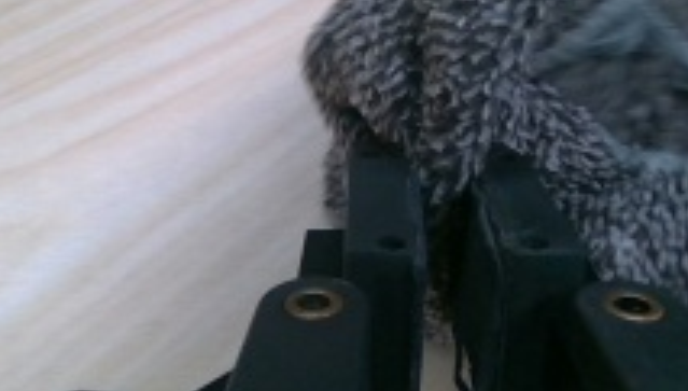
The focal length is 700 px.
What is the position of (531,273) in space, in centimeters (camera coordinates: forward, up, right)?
(7.9, -0.9, 2.1)

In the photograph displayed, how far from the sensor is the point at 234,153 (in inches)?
6.42

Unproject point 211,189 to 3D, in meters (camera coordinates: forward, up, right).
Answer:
(0.158, 0.002, -0.029)

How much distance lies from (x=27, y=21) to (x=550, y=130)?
130mm

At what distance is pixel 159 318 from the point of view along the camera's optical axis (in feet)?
0.472

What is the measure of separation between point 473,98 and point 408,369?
38 mm

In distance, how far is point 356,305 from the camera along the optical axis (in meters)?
0.073

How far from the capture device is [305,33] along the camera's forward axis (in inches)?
7.14

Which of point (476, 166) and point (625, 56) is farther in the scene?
point (625, 56)

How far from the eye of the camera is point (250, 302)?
0.485 feet

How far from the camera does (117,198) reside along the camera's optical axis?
15.5cm

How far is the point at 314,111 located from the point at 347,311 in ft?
0.340

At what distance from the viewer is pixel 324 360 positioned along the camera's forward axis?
0.065 m

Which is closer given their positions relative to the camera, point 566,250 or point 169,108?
point 566,250

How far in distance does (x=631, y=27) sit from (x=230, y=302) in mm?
100

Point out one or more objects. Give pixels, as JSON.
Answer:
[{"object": "grey fuzzy knitted cloth", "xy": [686, 147]}]

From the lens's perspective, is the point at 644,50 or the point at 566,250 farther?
the point at 644,50

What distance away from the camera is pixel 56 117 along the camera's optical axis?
162 millimetres
